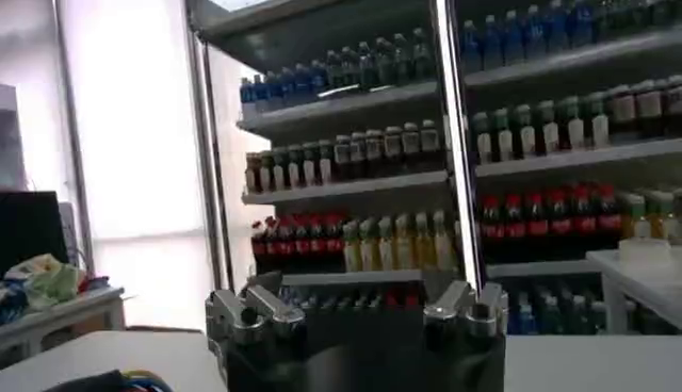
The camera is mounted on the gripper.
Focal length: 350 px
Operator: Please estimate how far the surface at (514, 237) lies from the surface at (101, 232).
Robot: 2.92 m
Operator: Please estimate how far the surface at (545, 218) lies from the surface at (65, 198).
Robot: 3.41 m
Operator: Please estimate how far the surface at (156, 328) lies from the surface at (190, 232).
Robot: 0.76 m
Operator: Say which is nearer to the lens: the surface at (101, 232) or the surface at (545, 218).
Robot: The surface at (545, 218)
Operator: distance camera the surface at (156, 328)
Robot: 2.53 m
